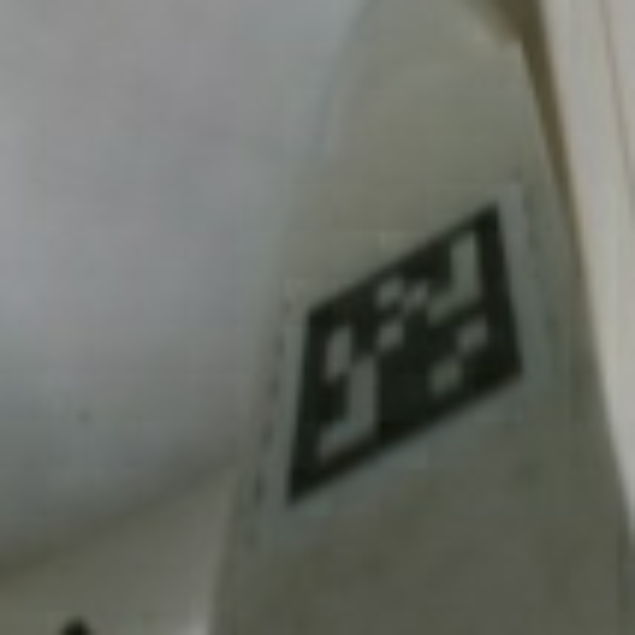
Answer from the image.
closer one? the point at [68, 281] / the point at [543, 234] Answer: point at [543, 234]
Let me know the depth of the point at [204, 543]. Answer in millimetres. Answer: 153
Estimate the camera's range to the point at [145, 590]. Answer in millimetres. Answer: 152
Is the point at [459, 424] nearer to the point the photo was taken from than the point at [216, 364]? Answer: yes
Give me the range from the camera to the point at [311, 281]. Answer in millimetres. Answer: 98
